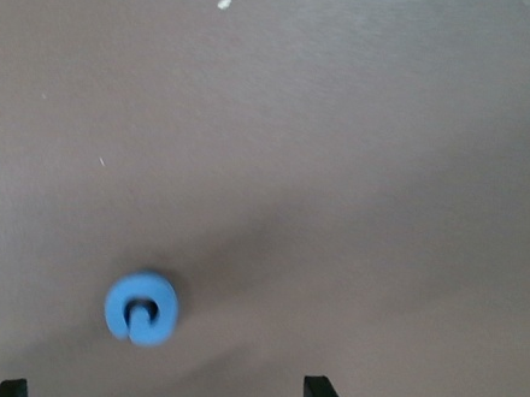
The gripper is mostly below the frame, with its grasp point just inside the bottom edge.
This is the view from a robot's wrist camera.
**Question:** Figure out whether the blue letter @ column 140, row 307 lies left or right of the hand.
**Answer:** Relative to the gripper, the blue letter @ column 140, row 307 is on the left.

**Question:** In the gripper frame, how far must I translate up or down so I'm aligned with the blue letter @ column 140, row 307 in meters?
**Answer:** In the gripper frame, the blue letter @ column 140, row 307's up/down displacement from the approach line is 0.015 m up.

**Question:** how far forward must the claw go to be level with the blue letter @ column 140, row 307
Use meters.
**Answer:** Ignoring sideways offset, the blue letter @ column 140, row 307 is ahead of the fingertips along the gripper's axis by 0.041 m.

